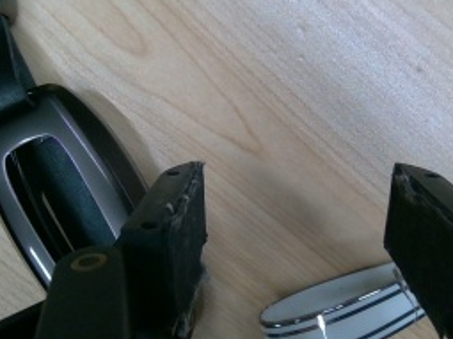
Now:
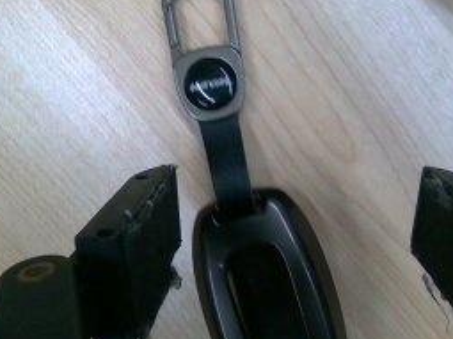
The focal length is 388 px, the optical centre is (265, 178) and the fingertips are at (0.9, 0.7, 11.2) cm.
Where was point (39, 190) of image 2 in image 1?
out of view
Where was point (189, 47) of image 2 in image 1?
out of view
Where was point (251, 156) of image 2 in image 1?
[30, 58]
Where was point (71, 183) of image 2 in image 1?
out of view
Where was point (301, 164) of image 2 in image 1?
[89, 63]
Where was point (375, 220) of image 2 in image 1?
[181, 110]
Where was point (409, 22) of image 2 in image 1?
out of view
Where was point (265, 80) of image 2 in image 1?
out of view
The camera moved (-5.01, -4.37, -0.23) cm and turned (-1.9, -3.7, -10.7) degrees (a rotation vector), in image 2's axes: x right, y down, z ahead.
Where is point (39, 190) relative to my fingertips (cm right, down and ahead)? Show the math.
Match in image 1: out of view, so can't triangulate
Depth by eye ≈ 12.6 cm
Right of the camera = (x - centre x) × depth / focal length = (39 - 265) × 12.6 / 388 = -7.3 cm
Down from the camera = (y - centre y) × depth / focal length = (190 - 178) × 12.6 / 388 = 0.4 cm
Offset = (right, down, depth) - fingertips = (-7.3, 0.4, 12.6) - (0.9, 0.7, 11.2) = (-8.2, -0.3, 1.4) cm
If I closed now, would that point be between the fingertips? no
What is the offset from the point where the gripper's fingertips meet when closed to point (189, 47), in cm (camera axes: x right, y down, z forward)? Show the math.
Match in image 1: out of view, so can't triangulate
Depth by eye ≈ 12.0 cm
Right of the camera = (x - centre x) × depth / focal length = (189 - 265) × 12.0 / 388 = -2.4 cm
Down from the camera = (y - centre y) × depth / focal length = (47 - 178) × 12.0 / 388 = -4.1 cm
Offset = (right, down, depth) - fingertips = (-2.4, -4.1, 12.0) - (0.9, 0.7, 11.2) = (-3.3, -4.8, 0.8) cm
If I closed now, would that point be between the fingertips? no
